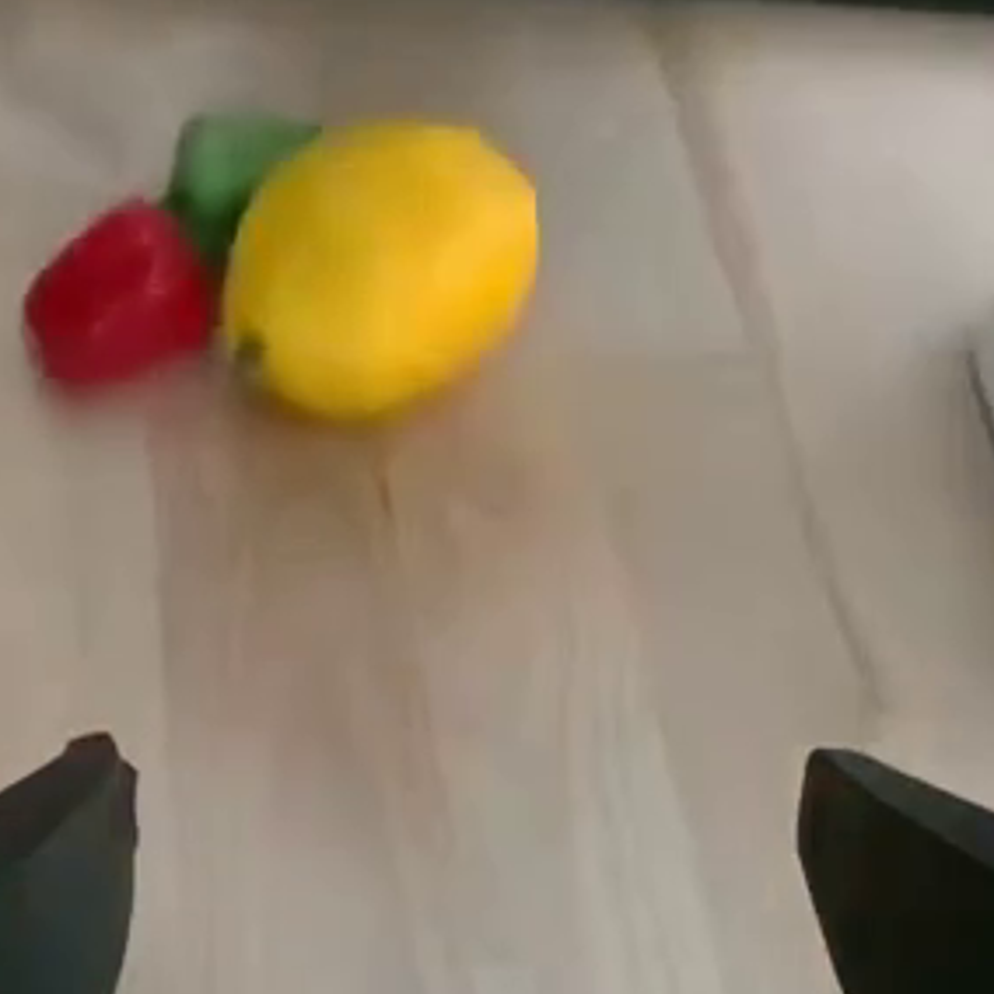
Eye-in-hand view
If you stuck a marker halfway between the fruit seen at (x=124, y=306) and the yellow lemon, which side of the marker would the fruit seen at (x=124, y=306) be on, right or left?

left

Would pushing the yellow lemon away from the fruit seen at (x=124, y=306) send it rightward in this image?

yes

